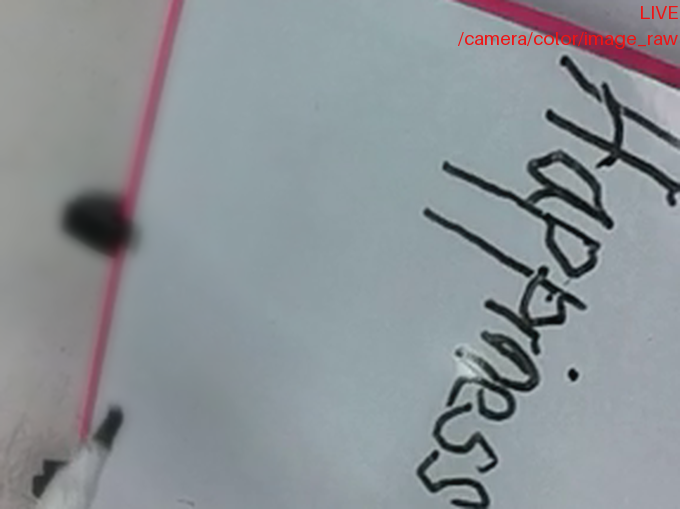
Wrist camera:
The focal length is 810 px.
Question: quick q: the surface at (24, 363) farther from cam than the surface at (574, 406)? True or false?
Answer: True.

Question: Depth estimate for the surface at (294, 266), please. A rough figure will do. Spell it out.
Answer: Twenty-eight centimetres.

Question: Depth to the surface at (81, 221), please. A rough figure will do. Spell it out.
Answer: Thirty-two centimetres.

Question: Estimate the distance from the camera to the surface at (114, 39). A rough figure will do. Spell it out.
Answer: Thirty-two centimetres.

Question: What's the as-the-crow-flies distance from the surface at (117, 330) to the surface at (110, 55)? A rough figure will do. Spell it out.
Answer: Twelve centimetres.

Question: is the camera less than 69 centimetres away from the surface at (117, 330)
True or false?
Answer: True.

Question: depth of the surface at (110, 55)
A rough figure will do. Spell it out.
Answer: Thirty-two centimetres.

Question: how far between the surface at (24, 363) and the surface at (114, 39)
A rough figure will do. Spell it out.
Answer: Seventeen centimetres.

